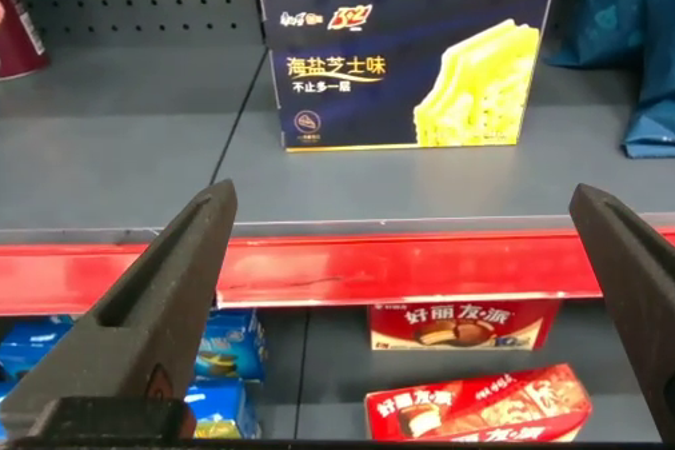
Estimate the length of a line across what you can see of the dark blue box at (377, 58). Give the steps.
Actual size ≈ 16.4 cm
Endpoints: (271, 61), (538, 54)
Size in the image = sqrt((538 - 271)^2 + (61 - 54)^2) = 267 px
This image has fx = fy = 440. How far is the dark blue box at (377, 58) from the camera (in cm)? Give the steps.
Distance = focal length * actual size / size in the image = 440 * 16.4 / 267 = 27.0 cm
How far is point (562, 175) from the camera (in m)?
0.283
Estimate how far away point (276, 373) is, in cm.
62.2
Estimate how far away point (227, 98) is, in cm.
37.7
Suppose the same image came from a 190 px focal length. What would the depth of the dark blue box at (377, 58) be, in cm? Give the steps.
Distance = focal length * actual size / size in the image = 190 * 16.4 / 267 = 11.7 cm
